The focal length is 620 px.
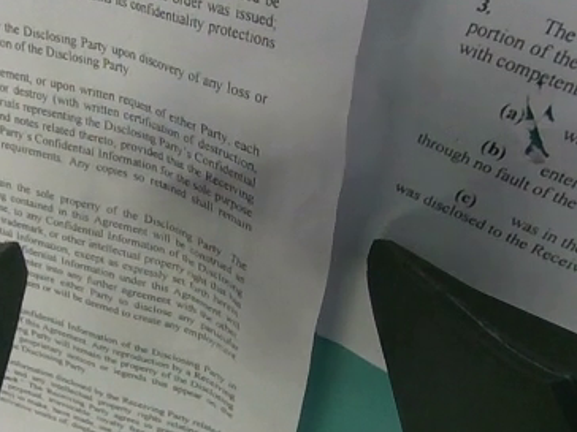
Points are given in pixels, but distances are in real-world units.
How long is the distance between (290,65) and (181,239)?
6.3cm

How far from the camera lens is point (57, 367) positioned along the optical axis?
0.23 meters

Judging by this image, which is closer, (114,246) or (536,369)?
(536,369)

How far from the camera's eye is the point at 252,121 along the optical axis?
0.15 m

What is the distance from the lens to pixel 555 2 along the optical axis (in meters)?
0.12

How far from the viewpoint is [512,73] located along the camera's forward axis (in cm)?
12.5

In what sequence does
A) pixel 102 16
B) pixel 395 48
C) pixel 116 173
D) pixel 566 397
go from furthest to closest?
pixel 116 173 → pixel 102 16 → pixel 395 48 → pixel 566 397

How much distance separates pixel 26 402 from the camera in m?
0.24

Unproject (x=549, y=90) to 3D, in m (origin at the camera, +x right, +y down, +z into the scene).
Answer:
(0.050, -0.024, 0.124)

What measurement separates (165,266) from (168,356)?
0.116 ft

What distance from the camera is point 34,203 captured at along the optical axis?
0.19m

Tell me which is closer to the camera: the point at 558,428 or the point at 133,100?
the point at 558,428

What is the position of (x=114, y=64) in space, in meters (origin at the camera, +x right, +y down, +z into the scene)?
(-0.046, -0.040, 0.158)

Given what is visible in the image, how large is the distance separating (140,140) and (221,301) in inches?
2.07

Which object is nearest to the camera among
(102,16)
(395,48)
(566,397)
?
(566,397)

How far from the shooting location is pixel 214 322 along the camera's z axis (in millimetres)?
187

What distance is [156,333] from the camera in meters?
0.20

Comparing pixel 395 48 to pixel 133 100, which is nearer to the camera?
pixel 395 48

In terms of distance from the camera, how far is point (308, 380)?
0.18 metres

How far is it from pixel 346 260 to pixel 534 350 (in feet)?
0.25

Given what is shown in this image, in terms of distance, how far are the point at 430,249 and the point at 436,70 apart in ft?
0.14

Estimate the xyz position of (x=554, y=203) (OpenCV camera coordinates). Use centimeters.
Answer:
(5.4, -0.3, 13.4)

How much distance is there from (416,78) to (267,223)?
54mm
